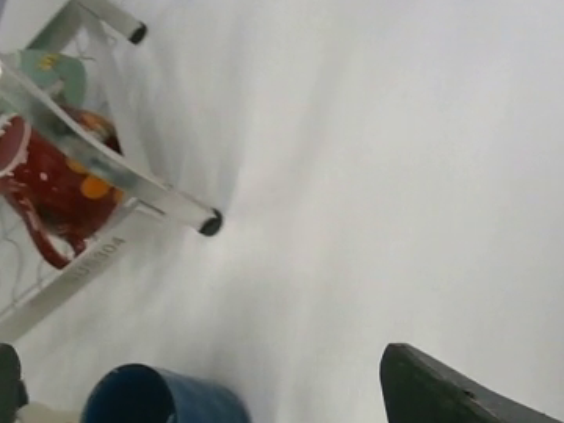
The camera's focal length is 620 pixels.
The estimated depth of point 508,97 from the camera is 40.4 centimeters.
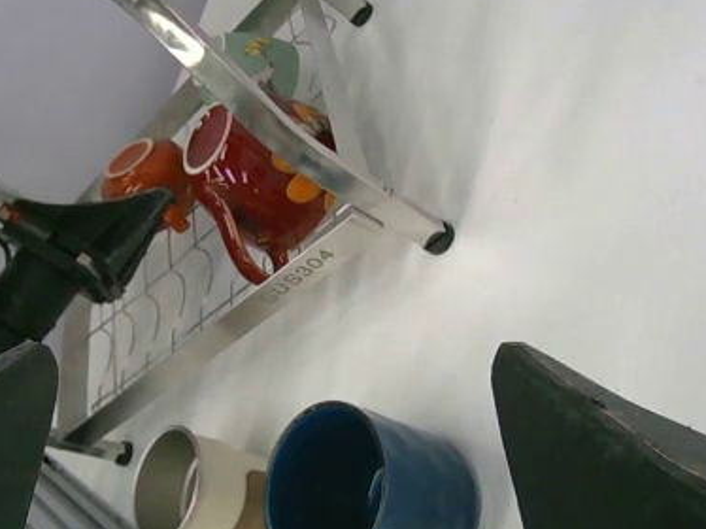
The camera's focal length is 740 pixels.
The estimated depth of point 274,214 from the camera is 50.2 centimeters.
